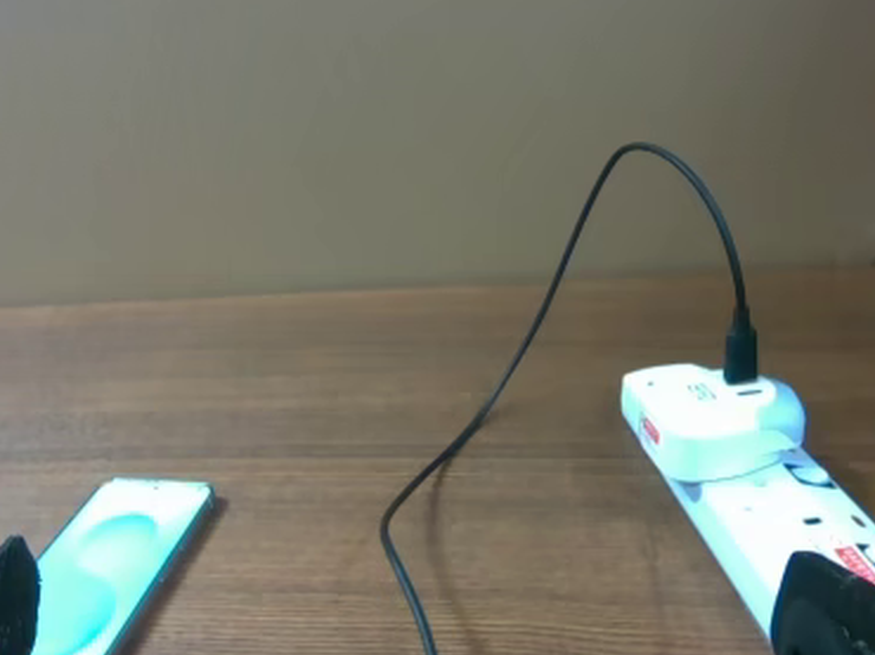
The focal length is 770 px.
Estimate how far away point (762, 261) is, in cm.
61.6
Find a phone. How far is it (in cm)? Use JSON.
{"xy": [121, 540], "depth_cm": 37.9}
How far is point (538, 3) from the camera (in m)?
0.55
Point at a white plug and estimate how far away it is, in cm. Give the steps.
Pixel: (715, 426)
Endpoints: (714, 370), (714, 478)
Size in the image = 478 - 370 = 108 px
Real size ≈ 5.2 cm
Distance = focal length · real size / size in the image = 770 · 5.2 / 108 = 37.1 cm
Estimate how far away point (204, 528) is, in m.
0.39
